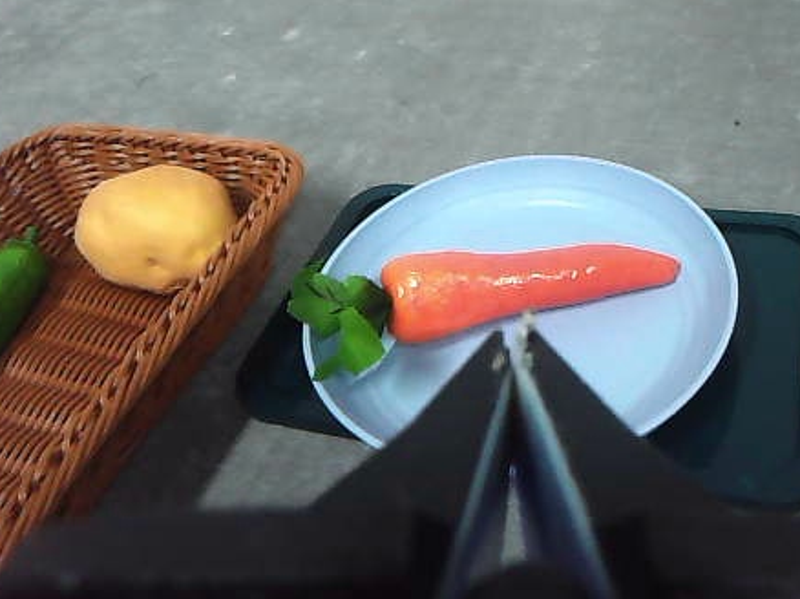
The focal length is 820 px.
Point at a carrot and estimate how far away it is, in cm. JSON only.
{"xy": [526, 285], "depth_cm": 37.7}
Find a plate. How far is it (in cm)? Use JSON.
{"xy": [645, 344], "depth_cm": 36.9}
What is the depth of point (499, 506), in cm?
10.9
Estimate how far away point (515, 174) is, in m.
0.450
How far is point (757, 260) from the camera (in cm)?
40.7
